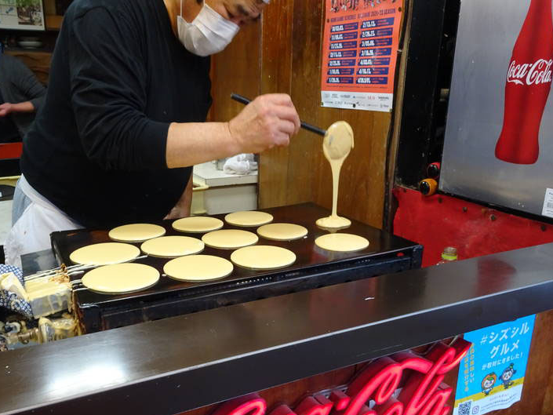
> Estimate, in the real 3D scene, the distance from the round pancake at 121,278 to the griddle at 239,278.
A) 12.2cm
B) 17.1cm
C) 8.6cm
B
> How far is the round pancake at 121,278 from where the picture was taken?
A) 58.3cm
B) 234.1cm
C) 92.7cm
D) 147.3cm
C
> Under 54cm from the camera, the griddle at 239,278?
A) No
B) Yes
A
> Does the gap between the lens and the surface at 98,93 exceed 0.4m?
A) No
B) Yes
B
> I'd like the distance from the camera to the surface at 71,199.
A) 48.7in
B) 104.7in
A
